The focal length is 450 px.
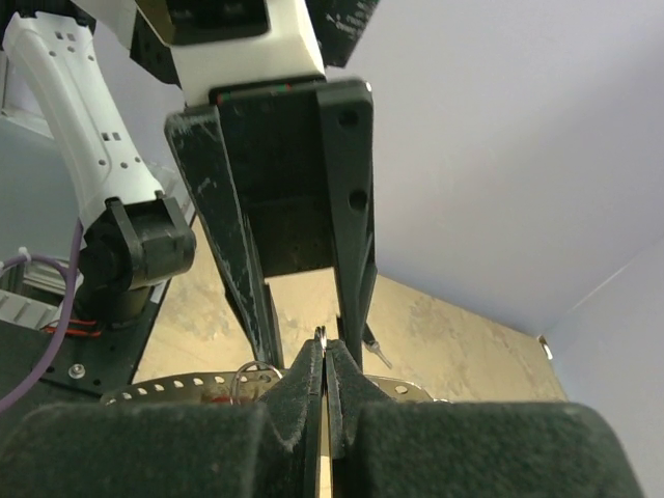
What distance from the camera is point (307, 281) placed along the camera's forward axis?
682 mm

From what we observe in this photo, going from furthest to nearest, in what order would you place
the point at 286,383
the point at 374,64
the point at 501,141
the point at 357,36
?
the point at 501,141
the point at 374,64
the point at 357,36
the point at 286,383

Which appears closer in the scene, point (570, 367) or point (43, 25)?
point (43, 25)

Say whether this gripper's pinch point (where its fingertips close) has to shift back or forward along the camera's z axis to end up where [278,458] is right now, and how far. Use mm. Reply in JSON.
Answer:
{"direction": "back", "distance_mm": 104}

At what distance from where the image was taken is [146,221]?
0.396 meters

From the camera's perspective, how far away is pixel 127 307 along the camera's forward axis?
1.452ft

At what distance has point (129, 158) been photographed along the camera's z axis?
40.9 cm

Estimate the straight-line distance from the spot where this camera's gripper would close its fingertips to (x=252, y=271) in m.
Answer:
0.051

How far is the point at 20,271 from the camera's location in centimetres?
45.5

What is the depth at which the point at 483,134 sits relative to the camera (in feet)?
2.234

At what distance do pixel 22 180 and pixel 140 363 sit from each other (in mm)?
286

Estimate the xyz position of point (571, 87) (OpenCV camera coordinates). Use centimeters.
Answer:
(34.1, -23.0, 64.1)

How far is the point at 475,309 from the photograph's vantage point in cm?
89.1

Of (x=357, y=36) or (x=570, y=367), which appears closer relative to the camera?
(x=357, y=36)

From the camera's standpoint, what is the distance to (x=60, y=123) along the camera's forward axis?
395 millimetres

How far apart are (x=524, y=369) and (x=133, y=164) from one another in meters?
0.721

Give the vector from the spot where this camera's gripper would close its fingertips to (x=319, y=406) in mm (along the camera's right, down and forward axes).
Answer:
(0, 3, -60)

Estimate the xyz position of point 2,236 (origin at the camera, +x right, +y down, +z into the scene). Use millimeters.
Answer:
(-352, -14, 475)

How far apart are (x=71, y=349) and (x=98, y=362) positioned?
0.027 m

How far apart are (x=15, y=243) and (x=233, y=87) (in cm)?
42.2

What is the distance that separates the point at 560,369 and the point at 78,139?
890 millimetres

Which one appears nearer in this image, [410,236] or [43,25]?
[43,25]

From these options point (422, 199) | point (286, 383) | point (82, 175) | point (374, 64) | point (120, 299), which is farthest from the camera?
point (422, 199)

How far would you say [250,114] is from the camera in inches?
7.11

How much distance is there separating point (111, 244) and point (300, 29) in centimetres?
27.7

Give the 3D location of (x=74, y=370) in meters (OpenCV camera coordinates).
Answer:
(-0.235, 0.111, 0.405)

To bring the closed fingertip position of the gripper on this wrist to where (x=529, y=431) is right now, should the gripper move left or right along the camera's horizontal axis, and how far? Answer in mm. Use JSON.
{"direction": "right", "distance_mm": 17}
